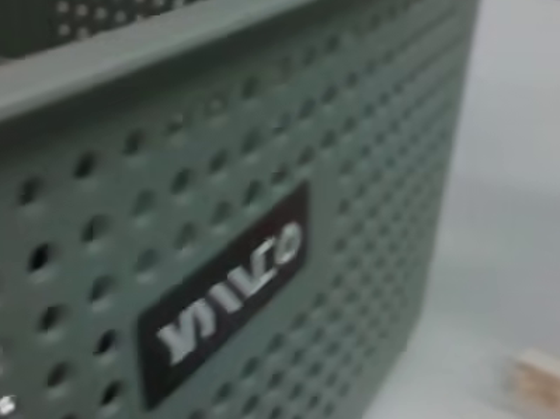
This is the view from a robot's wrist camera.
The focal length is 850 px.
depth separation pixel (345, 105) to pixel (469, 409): 4.3 inches.
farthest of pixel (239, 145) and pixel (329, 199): Pixel (329, 199).
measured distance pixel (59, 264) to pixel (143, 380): 1.3 inches.
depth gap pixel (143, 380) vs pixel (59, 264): 0.9 inches.
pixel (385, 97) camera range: 8.1 inches.
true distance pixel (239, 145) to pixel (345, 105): 1.7 inches.
